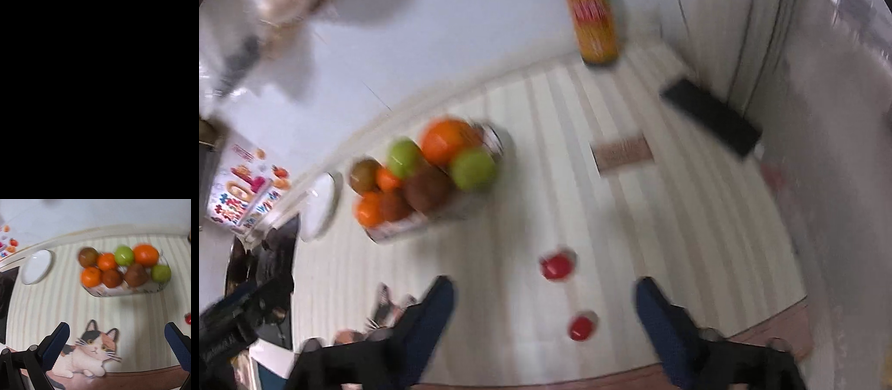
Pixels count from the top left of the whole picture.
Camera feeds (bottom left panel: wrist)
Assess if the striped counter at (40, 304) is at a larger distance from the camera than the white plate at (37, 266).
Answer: No
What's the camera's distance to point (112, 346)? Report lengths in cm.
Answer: Roughly 28.8cm
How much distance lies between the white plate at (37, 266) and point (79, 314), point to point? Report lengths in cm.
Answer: Roughly 30.8cm
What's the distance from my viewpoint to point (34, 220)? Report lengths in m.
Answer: Roughly 0.357m
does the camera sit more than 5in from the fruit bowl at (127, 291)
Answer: Yes
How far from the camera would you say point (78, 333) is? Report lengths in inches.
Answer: Roughly 12.8in
